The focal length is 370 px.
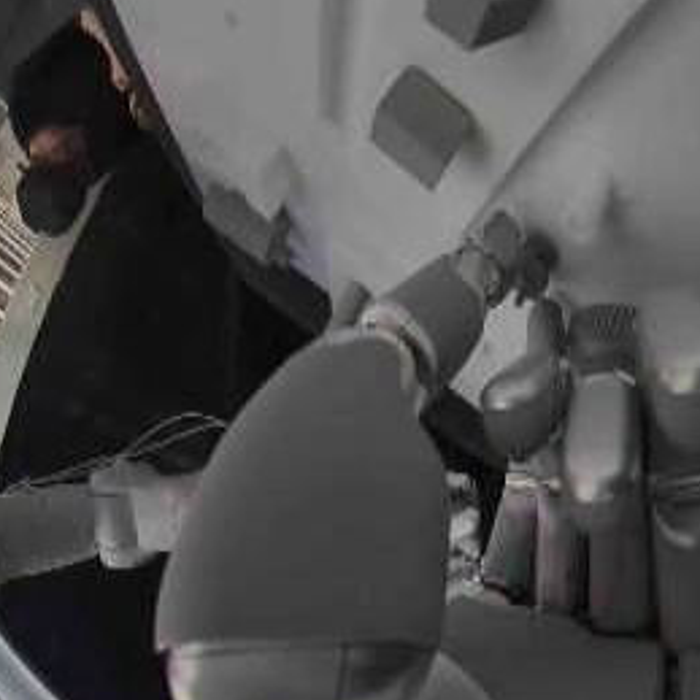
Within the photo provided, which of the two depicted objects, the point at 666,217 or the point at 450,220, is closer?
the point at 666,217

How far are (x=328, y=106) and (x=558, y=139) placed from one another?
85 mm

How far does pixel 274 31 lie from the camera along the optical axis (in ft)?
0.358

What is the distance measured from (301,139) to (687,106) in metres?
0.152

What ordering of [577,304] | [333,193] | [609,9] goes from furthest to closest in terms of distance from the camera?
[333,193], [577,304], [609,9]

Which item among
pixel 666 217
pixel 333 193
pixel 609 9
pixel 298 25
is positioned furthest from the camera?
pixel 333 193

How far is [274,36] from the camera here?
0.365 feet

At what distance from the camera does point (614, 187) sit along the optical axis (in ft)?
0.254

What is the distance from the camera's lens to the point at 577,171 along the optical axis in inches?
3.30

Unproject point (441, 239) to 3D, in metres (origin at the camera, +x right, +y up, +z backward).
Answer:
(0.036, 0.037, -0.146)

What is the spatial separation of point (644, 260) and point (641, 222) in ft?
0.044

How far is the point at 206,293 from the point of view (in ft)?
4.366

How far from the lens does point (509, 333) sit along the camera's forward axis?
184 mm

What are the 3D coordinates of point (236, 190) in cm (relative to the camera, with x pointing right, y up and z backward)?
(-8.0, 8.5, -24.5)

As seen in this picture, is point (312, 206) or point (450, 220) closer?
point (450, 220)

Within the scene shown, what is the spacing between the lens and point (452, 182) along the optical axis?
0.112 meters

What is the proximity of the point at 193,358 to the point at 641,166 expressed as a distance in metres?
1.396

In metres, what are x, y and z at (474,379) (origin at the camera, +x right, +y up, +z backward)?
(0.097, -0.019, -0.277)

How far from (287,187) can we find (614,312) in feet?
0.604

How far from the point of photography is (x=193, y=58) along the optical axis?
0.154 m

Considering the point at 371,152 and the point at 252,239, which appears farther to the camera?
the point at 252,239

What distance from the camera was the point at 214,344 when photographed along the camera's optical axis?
134.8 centimetres

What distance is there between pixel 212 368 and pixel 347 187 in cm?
128.0
